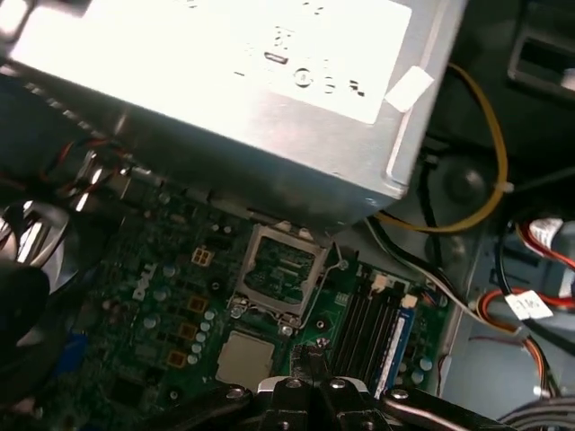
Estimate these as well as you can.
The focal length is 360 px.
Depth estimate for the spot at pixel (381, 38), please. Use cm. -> The z-distance from the camera to the spot at pixel (381, 38) is 11.3 cm.
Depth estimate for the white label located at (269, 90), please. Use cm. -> The z-distance from the camera to the white label located at (269, 90) is 11.0 cm.
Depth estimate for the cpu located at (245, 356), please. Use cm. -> The z-distance from the camera to the cpu located at (245, 356) is 22.9 cm.
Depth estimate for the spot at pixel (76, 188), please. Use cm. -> The z-distance from the camera to the spot at pixel (76, 188) is 20.2 cm.
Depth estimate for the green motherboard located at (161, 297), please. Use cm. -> The z-distance from the camera to the green motherboard located at (161, 297) is 23.1 cm.
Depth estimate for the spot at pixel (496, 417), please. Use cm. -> The z-distance from the camera to the spot at pixel (496, 417) is 24.5 cm.
